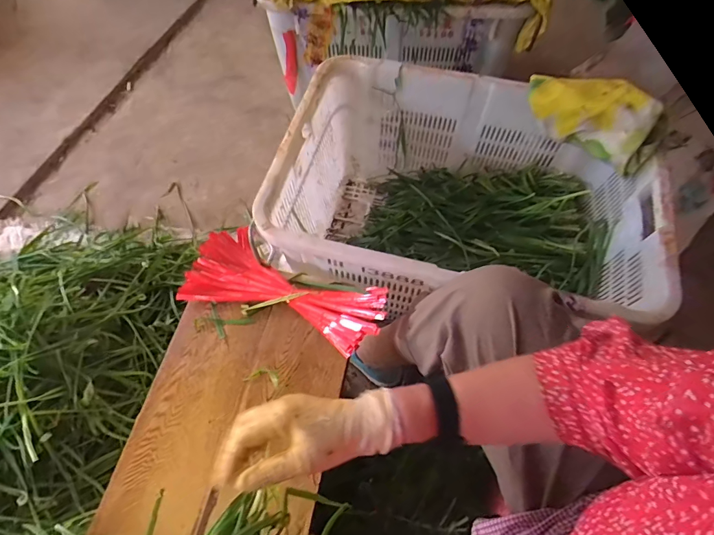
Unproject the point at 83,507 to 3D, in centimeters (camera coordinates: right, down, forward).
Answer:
(-48.4, 42.5, 71.7)

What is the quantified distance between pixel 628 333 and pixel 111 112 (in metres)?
1.535

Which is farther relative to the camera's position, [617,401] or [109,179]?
[109,179]

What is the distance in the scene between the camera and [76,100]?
135.7cm

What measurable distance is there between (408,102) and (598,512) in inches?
31.86

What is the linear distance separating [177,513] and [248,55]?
4.693ft

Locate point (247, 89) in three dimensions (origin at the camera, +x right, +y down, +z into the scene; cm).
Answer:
(-37.6, -61.3, 139.7)

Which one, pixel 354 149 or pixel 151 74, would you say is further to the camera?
pixel 151 74

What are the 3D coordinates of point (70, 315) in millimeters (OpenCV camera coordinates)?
(-571, 95, 808)

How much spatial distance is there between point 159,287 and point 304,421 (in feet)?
2.397

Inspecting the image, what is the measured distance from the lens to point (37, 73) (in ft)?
4.713

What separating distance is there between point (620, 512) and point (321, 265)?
1.807 ft

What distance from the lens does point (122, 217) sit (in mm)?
1107

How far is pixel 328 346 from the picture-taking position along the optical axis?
68.3 cm

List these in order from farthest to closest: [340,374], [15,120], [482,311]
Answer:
[15,120]
[340,374]
[482,311]

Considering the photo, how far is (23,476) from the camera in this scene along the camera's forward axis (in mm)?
686

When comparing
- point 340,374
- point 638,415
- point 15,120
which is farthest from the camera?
point 15,120

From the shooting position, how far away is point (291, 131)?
2.474 feet

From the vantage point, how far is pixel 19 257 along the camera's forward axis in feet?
3.288

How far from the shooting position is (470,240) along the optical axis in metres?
0.948

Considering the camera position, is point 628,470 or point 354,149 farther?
point 354,149

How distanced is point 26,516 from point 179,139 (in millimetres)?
1026

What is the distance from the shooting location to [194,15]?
1555 millimetres
